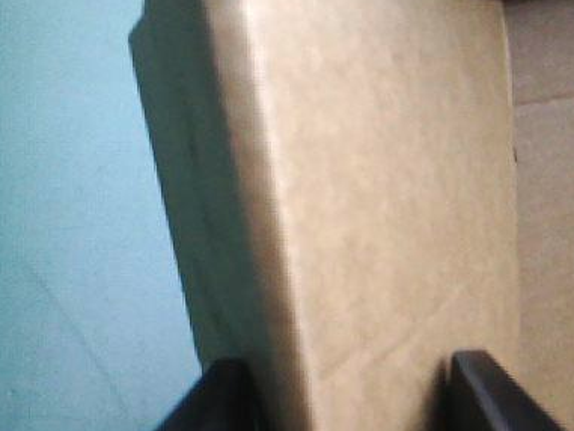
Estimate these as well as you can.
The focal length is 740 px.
Q1. Need depth of the spot at (130, 207) from the camera. Tell me briefly.
A1. Maybe 0.39 m.

Q2. From this vantage point, how far off is the spot at (357, 324)? Tell me briefly.
A2. Approximately 0.10 m.

Q3. Does the spot at (312, 180) or the spot at (107, 201) sit farther from the camera? Tell me briefly.
A3. The spot at (107, 201), I'd say.

Q4. Is it the spot at (335, 320) or the spot at (12, 324) that's closer to the camera? Tell me briefly.
A4. The spot at (335, 320) is closest.

Q5. distance the spot at (107, 201) and the spot at (335, 320)
Tell me briefly.
A5. Best guess: 0.31 m.

Q6. Where along the depth axis is the spot at (20, 415), counting from the camera? Tell me briefly.
A6. Looks like 0.33 m.

Q7. Roughly how far is the spot at (357, 324) from the spot at (130, 207) in the actual scene? Tell me briefly.
A7. Best guess: 0.30 m.

